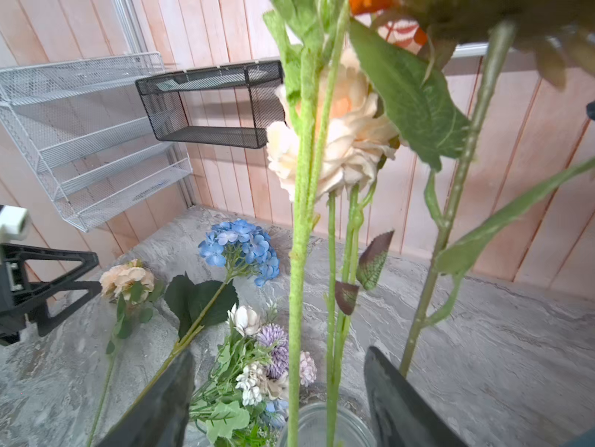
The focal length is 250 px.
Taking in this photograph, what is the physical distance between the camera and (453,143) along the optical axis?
109 millimetres

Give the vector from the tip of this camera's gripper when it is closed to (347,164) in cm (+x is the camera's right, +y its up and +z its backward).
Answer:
(3.3, 7.6, -2.7)

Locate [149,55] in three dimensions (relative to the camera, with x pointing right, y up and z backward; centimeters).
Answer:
(-39.2, 41.4, -61.8)

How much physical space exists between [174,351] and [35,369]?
0.890 ft

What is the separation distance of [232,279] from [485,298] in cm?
48.6

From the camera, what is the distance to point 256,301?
0.502 m

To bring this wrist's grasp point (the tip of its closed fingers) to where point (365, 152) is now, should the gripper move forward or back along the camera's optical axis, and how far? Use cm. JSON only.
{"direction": "forward", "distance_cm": 2.8}

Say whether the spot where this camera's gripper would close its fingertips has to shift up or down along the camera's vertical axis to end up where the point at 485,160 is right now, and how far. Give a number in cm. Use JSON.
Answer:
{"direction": "up", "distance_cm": 15.0}

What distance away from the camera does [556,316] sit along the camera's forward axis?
443 millimetres

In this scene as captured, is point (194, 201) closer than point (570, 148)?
No

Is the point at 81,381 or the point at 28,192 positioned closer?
the point at 81,381

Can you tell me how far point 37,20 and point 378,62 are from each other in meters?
0.786

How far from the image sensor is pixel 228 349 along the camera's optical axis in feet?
1.102

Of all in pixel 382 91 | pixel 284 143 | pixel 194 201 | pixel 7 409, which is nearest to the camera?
pixel 382 91

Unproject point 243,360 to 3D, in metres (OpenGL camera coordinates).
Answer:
(-0.070, -0.163, -0.314)

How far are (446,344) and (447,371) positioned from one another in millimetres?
43

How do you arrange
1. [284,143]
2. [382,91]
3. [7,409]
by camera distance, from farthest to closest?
[7,409]
[284,143]
[382,91]

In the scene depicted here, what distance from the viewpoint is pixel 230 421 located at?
29.2 centimetres

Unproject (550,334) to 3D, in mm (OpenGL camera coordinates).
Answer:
(385, -159, -419)

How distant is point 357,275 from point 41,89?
2.178 feet

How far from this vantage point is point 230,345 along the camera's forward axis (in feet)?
1.097

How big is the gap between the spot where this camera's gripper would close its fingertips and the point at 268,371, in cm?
26.8

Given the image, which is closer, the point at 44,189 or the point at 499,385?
the point at 499,385

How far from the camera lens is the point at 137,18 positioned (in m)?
0.624

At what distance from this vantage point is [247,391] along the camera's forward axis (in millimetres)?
292

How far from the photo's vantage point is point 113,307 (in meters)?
0.516

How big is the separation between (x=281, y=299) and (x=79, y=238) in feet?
1.879
